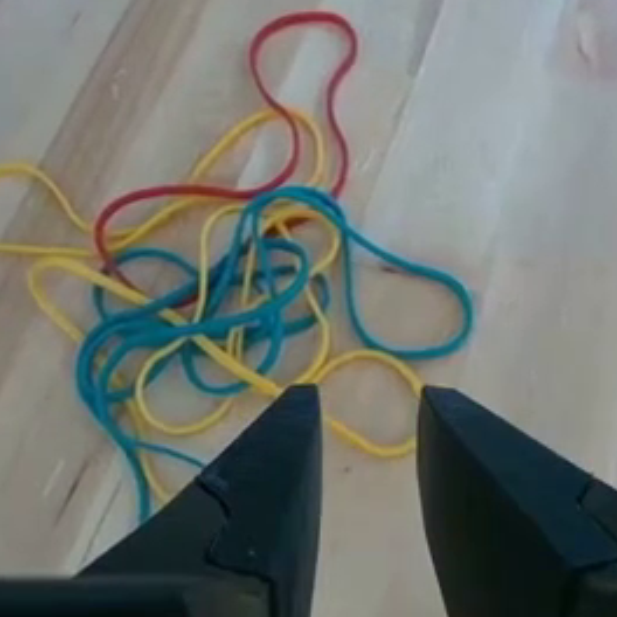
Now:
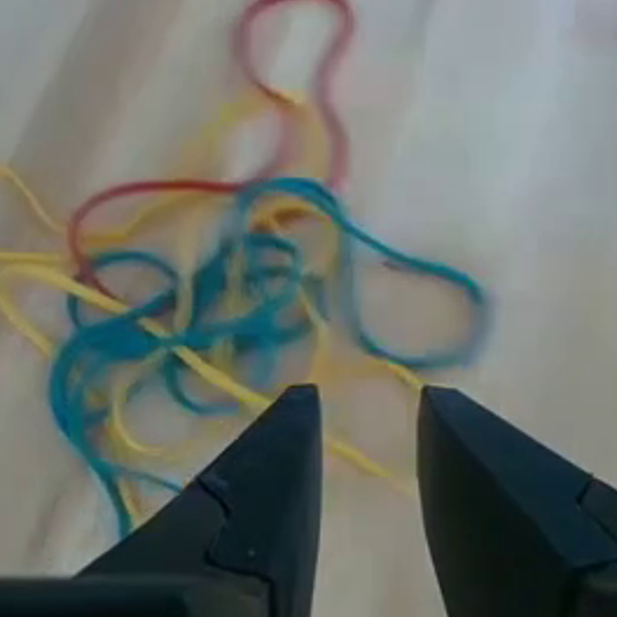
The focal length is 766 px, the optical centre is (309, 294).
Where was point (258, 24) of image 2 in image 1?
[269, 46]
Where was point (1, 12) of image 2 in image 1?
[32, 25]
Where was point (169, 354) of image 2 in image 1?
[188, 341]
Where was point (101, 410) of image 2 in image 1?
[124, 390]
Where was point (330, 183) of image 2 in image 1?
[333, 193]
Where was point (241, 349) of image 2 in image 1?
[252, 339]
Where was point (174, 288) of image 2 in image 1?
[192, 283]
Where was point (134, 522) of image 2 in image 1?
[153, 498]
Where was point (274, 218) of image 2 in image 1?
[283, 223]
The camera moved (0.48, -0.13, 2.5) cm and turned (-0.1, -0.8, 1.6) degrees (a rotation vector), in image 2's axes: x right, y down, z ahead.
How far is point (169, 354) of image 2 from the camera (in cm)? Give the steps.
In image 1: (188, 341)
Lens distortion: small
Corrected for the turn = (188, 341) rotated by (0.1, 0.8, -1.6) degrees = (200, 343)
Disparity in x = 200 - 169 = 31 px
Pixels from centre = 200 - 309 = -109 px
Depth = (focal length * move right - pixels from centre * move ahead) / disparity = (766 * 0.48 - (-109) * 2.5) / 31 = (367.68 - (-272.5)) / 31 = 640.18 / 31 = 20.7 cm
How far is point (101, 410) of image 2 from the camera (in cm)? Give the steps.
In image 1: (124, 390)
Lens distortion: small
Corrected for the turn = (124, 390) rotated by (0.1, 0.8, -1.6) degrees = (138, 393)
Disparity in x = 138 - 101 = 37 px
Pixels from centre = 138 - 309 = -171 px
Depth = (focal length * move right - pixels from centre * move ahead) / disparity = (766 * 0.48 - (-171) * 2.5) / 37 = (367.68 - (-427.5)) / 37 = 795.18 / 37 = 21.5 cm
